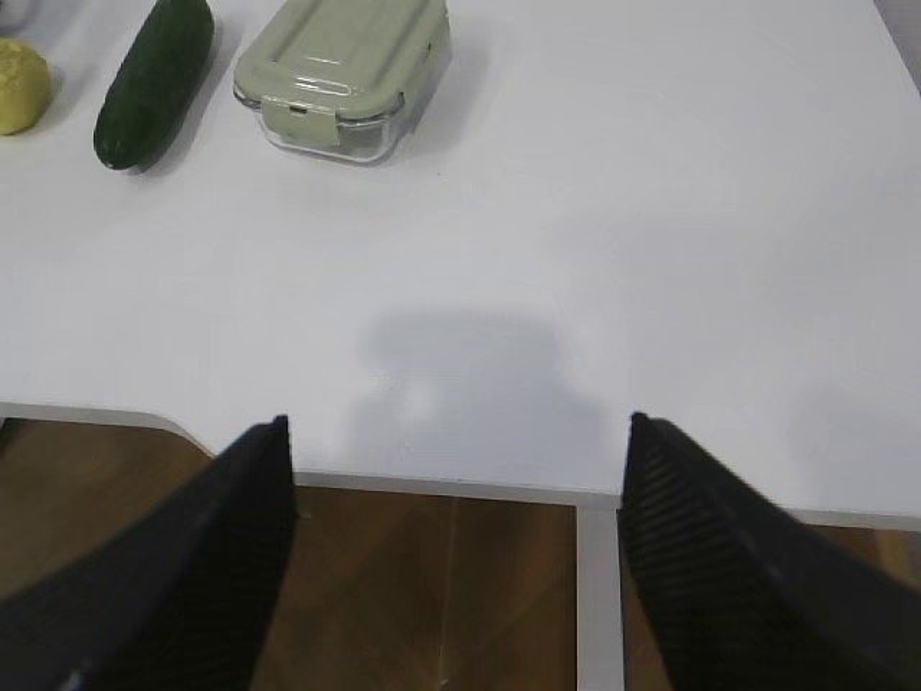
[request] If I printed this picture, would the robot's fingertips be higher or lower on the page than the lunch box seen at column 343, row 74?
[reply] lower
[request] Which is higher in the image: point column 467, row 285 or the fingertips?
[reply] point column 467, row 285
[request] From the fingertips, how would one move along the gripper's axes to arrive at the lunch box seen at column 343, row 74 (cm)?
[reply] left by 6; up by 3; forward by 33
